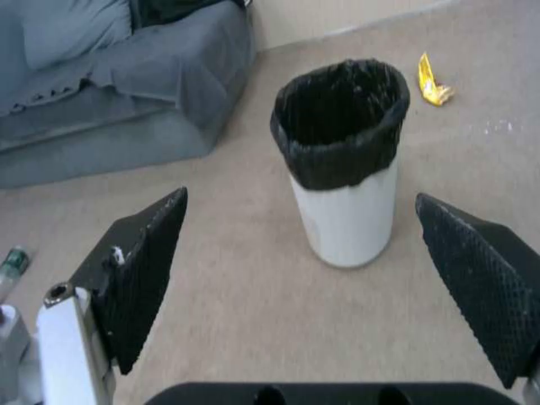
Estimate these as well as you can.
<question>Distance from camera: which is greater, pixel column 189, row 154 or pixel column 153, row 81?</question>
<answer>Pixel column 189, row 154.</answer>
<question>Tell me the distance between the camera and the yellow wrapper near column 430, row 84. Write numbers in words.</question>
<answer>Eighty-four centimetres.</answer>
<question>What's the depth of pixel column 190, row 17 in this frame? Write numbers in words.</question>
<answer>One hundred sixteen centimetres.</answer>
<question>Which sits closer to the camera, pixel column 385, row 87 or pixel column 498, row 35, in this frame?</question>
<answer>Pixel column 385, row 87.</answer>
<question>Not the pixel distance, the real one: how far is pixel column 153, row 81 from pixel column 189, row 154? Write numbers in words.</question>
<answer>Twenty-three centimetres.</answer>
<question>distance from camera to pixel column 315, row 159? Write numbers in words.</question>
<answer>Forty-two centimetres.</answer>
<question>Guess how far pixel column 377, row 242 is from the lens. Write numbers in words.</question>
<answer>Fifty-three centimetres.</answer>
